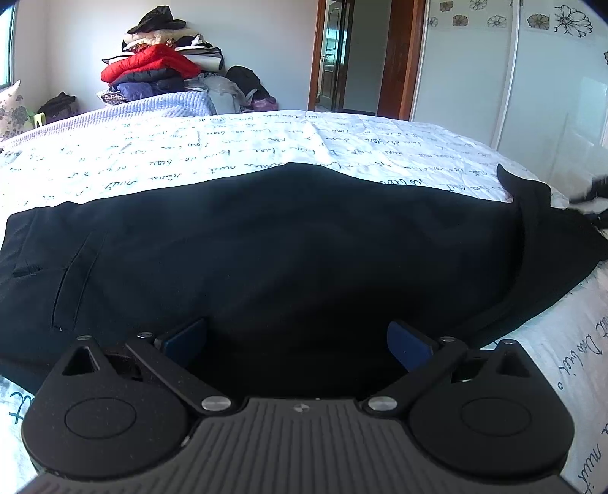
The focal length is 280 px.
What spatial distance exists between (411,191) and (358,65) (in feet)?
13.804

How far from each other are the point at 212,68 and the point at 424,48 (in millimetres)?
1485

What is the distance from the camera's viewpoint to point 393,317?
0.154 metres

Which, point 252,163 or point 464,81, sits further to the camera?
point 464,81

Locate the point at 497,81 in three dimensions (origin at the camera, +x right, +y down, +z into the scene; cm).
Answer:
(80.6, -71.0, 77.7)

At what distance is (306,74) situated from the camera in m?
2.215

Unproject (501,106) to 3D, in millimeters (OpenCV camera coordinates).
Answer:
(803, -592, 802)

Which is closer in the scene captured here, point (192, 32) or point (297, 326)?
point (297, 326)

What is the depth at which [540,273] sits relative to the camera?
17.6 centimetres

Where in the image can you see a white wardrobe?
[513, 76]

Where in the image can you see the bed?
[228,144]

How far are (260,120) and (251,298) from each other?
19.27 inches

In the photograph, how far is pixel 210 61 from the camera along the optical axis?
1.653 meters

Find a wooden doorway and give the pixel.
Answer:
(334, 57)

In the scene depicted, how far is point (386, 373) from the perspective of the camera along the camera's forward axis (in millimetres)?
128

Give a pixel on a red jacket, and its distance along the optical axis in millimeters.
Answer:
[152,65], 1289 millimeters

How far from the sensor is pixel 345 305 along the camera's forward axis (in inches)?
6.20

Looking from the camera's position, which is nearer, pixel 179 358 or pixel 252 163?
pixel 179 358

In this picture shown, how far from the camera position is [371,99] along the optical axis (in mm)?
3662

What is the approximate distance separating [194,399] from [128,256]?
0.473 ft

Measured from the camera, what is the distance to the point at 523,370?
0.217 ft
